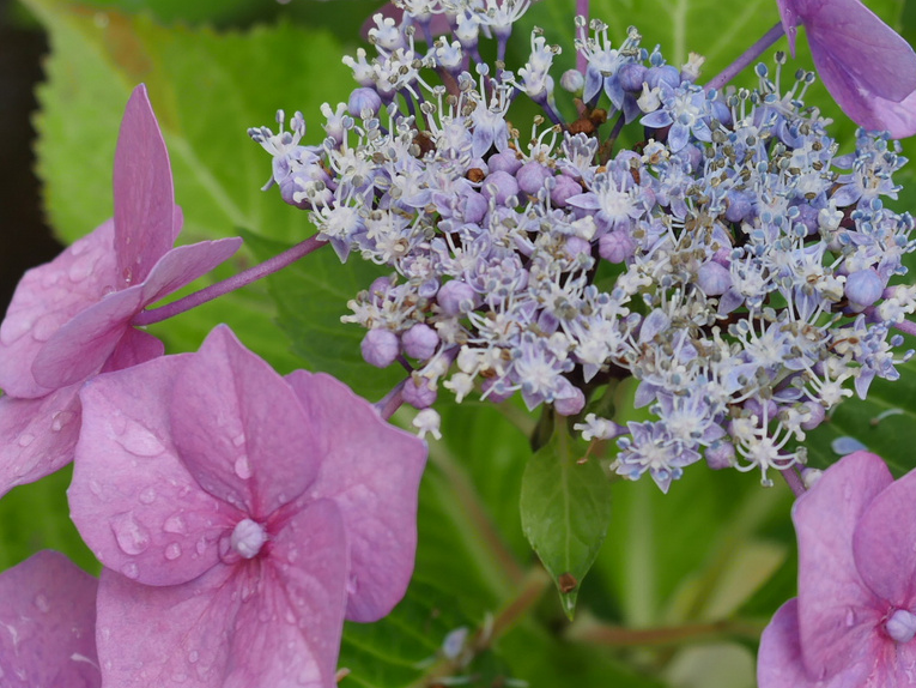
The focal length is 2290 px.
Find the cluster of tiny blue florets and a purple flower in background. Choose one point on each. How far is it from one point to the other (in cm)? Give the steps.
Cluster of tiny blue florets: at (605, 233), depth ≈ 20.6 cm
Purple flower in background: at (85, 313), depth ≈ 19.9 cm
Difference across the image ≈ 4.6 cm
Depth difference = 20.6 - 19.9 = 0.7 cm
Total distance = √(difference across the image² + depth difference²) = √(4.6² + 0.7²) = 4.7 cm
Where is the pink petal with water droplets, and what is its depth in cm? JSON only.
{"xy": [366, 489], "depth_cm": 19.7}
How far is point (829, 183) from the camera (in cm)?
21.1
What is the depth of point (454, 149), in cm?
20.8
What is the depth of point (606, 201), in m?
0.204
